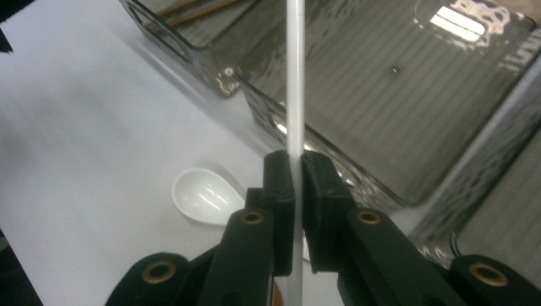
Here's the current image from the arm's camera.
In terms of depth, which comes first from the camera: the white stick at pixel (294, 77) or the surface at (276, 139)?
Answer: The white stick at pixel (294, 77).
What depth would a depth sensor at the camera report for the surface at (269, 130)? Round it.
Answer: 26 centimetres.
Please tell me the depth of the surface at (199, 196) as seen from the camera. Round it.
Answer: 24 centimetres.
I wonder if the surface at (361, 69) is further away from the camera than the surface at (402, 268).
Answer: Yes.
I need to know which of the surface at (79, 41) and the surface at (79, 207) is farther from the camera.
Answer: The surface at (79, 41).
